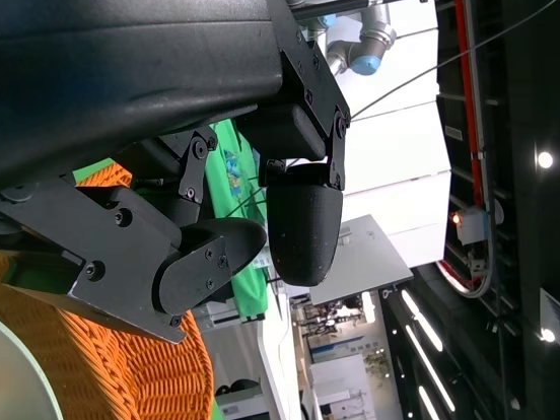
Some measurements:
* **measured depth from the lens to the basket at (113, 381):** 0.9 feet.
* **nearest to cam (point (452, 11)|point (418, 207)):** Point (418, 207).
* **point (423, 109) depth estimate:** 6.6 feet.
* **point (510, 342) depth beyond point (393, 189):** 7.6 feet.
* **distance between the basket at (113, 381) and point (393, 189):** 6.4 feet.
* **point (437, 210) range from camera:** 7.2 feet.
